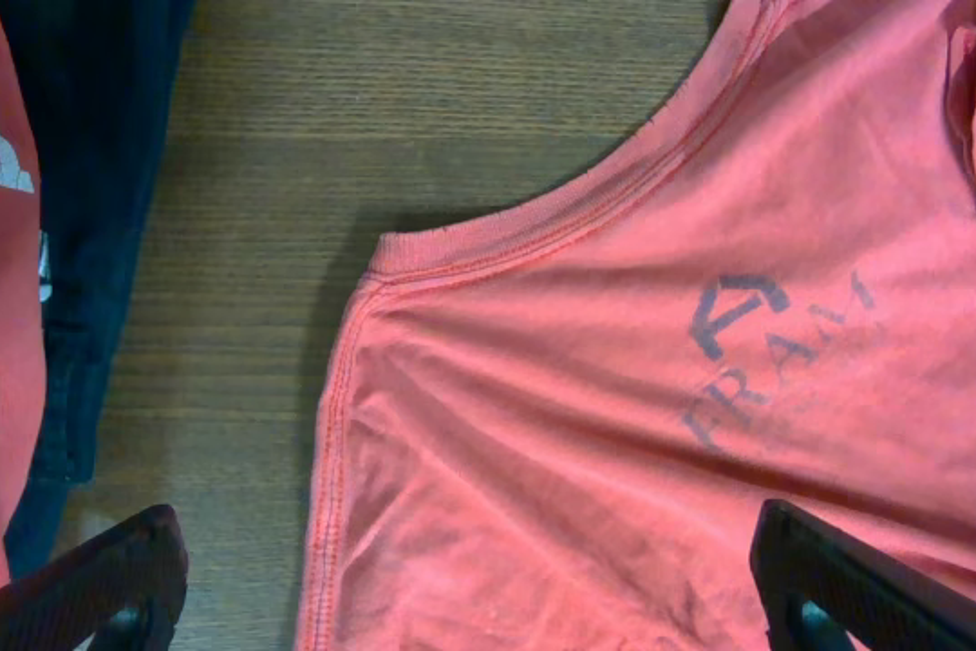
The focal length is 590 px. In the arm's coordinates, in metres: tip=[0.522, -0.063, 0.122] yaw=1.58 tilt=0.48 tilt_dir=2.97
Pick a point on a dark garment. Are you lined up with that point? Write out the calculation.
Dark garment: at (93, 46)
Going straight down, the gripper lands at: (436, 421)
Error right in the picture ≈ -0.104 m
Error up in the picture ≈ 0.115 m
Picture right, in the arm's axes = (cos(yaw), sin(yaw)) = (cos(1.58), sin(1.58)) = (-0.009, 1.000)
Picture up, in the arm's axes = (-sin(yaw), cos(yaw)) = (-1.000, -0.009)
Move = error right × picture right + error up × picture up = -0.104 × (-0.009, 1.000) + 0.115 × (-1.000, -0.009) = (-0.114, -0.105) m
Goal = tip + move = (0.522, -0.063) + (-0.114, -0.105) = (0.408, -0.168) m
Length of the move = √((-0.114)² + (-0.105)²) = 0.155 m
Lined up (within 0.02 m)? 0.155 ≥ 0.02, so no
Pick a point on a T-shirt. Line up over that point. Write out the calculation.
T-shirt: at (734, 328)
Going straight down, the gripper lands at: (436, 421)
Error right in the picture ≈ 0.117 m
Error up in the picture ≈ 0.037 m
Picture right, in the arm's axes = (cos(yaw), sin(yaw)) = (cos(1.58), sin(1.58)) = (-0.009, 1.000)
Picture up, in the arm's axes = (-sin(yaw), cos(yaw)) = (-1.000, -0.009)
Move = error right × picture right + error up × picture up = 0.117 × (-0.009, 1.000) + 0.037 × (-1.000, -0.009) = (-0.038, 0.117) m
Goal = tip + move = (0.522, -0.063) + (-0.038, 0.117) = (0.484, 0.054) m
Length of the move = √((-0.038)² + 0.117²) = 0.123 m
Lined up to begin with (within 0.02 m)? 0.123 ≥ 0.02, so no
